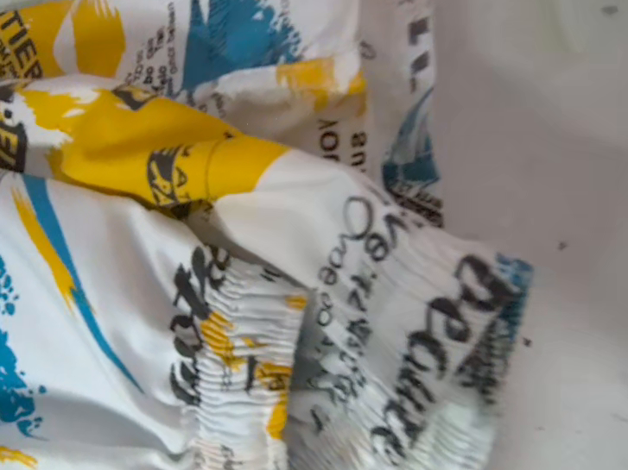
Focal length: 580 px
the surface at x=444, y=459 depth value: 6.4in
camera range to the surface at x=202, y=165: 6.1in
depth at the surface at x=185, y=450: 5.8in
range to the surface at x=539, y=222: 7.6in
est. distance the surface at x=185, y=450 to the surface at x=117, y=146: 3.2in
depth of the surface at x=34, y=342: 5.9in
